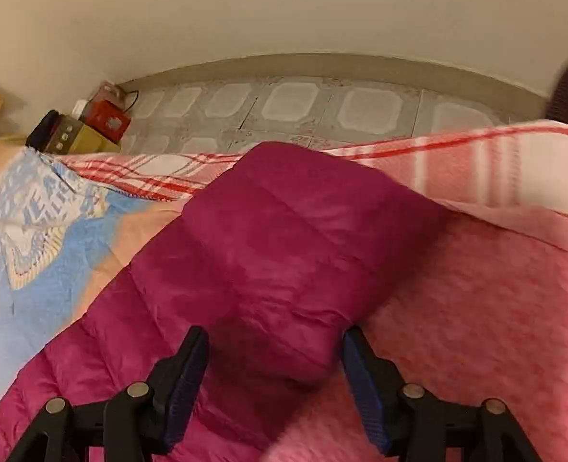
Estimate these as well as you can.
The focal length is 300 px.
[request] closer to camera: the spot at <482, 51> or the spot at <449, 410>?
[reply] spot at <449, 410>
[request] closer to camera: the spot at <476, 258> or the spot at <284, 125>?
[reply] spot at <476, 258>
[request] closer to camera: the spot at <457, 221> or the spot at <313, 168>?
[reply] spot at <457, 221>
